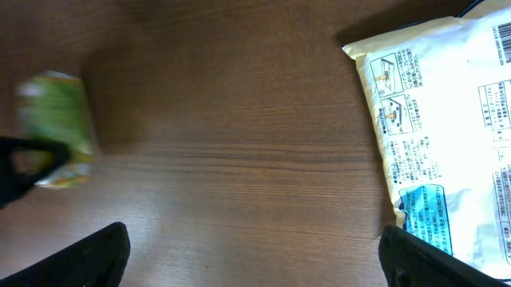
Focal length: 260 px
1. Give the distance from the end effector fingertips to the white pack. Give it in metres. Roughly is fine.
0.20 metres
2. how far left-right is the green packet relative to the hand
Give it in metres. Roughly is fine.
Left by 0.23 metres
